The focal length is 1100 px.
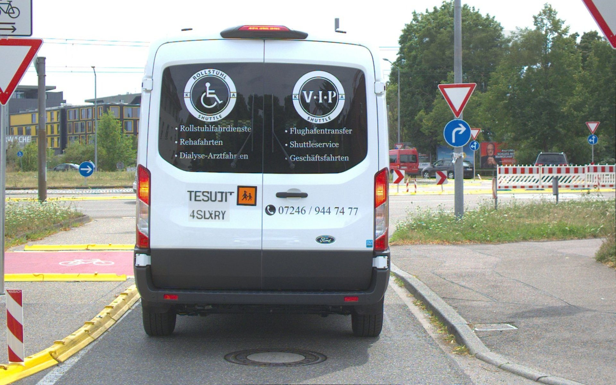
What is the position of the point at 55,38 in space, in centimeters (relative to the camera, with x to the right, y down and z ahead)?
(-271, -162, 1194)

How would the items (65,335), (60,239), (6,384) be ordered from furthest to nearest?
(60,239), (65,335), (6,384)

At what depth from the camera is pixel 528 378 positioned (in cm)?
759

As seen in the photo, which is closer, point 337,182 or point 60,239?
point 337,182

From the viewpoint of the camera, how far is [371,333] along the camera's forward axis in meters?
8.83

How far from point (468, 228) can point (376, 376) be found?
44.6 feet

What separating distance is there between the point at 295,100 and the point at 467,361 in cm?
235

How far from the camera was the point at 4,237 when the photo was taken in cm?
1834

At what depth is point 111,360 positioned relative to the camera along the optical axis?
8.21 m

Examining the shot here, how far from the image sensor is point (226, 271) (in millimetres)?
8087

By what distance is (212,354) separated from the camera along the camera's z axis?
27.3 ft

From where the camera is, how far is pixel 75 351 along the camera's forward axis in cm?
807

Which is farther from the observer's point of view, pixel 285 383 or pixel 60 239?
pixel 60 239

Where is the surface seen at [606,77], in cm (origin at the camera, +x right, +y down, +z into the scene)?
(2172, -796, 7938)

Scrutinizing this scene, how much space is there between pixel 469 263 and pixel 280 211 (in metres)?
8.19

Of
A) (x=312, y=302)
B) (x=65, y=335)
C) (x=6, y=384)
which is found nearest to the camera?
(x=6, y=384)

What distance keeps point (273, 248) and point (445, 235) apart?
12714 millimetres

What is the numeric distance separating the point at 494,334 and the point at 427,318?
4.72ft

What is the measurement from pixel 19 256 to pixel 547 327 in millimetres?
9656

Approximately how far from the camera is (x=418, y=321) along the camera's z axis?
10275 millimetres

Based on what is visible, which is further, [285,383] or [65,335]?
[65,335]

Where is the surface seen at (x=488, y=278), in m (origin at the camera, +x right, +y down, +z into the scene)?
(2.18, 1.07, 13.16)

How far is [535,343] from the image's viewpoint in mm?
8748
